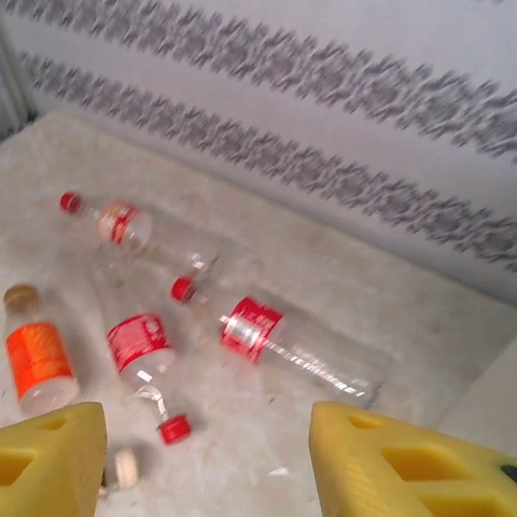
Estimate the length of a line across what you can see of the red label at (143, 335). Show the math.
Physical span ≈ 5.8 cm
Endpoints: (112, 350), (163, 326)
Span in the image = sqrt((163 - 112)^2 + (350 - 326)^2) = 56 px
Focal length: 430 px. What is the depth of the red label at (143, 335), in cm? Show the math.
Distance from the camera = focal length * physical span / span in the image = 430 * 5.8 / 56 = 44.5 cm
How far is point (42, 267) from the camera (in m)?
0.57
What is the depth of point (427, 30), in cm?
38.9
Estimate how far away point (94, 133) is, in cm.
75.1
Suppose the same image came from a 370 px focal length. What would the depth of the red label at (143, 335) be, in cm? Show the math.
Distance from the camera = focal length * physical span / span in the image = 370 * 5.8 / 56 = 38.3 cm
